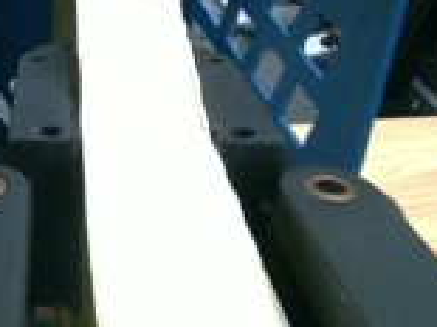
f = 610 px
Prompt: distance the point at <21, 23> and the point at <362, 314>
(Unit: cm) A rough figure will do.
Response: The distance is about 17 cm.

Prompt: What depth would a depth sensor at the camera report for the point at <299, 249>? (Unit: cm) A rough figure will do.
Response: 7 cm or so.

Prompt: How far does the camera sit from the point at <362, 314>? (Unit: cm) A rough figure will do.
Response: 6 cm from the camera.

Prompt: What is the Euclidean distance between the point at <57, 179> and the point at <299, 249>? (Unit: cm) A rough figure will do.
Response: approx 3 cm

